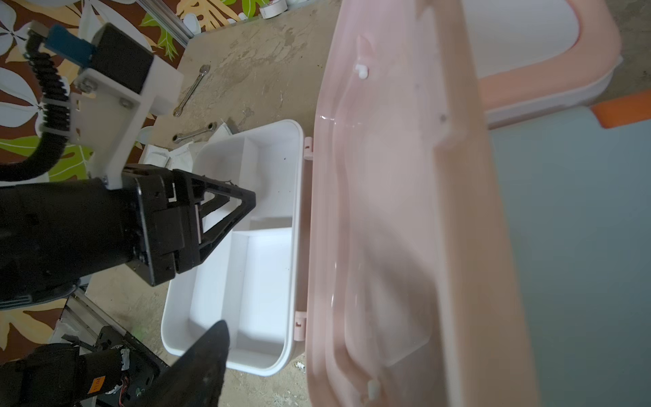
(1) Depth comparison between the point at (578, 248) and the point at (143, 259): which is farther?
Solution: The point at (143, 259)
(2) Depth comparison between the point at (447, 335) and the point at (228, 67): which is farther?
Solution: The point at (228, 67)
(3) Depth comparison between the point at (100, 254) and the point at (290, 300): which is farther?
Solution: The point at (290, 300)
